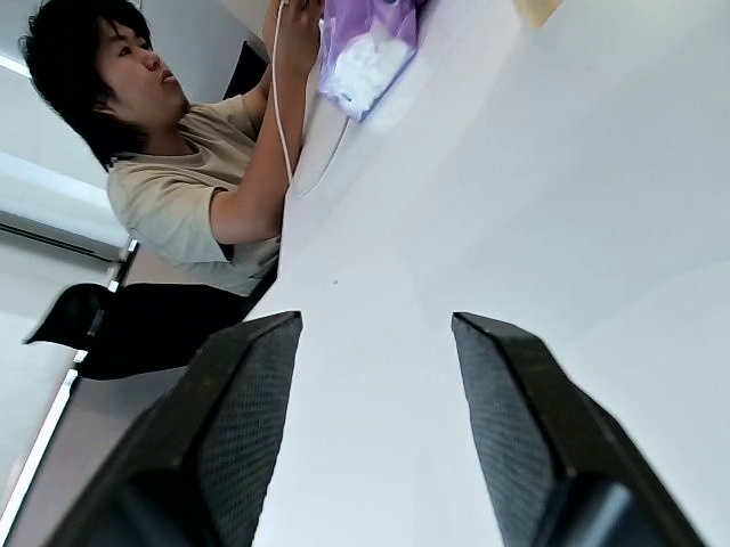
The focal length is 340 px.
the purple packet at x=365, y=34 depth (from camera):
32 centimetres.
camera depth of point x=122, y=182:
68 centimetres.
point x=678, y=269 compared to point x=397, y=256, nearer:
Point x=678, y=269.
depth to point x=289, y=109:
59 centimetres.
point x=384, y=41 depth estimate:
32 centimetres.
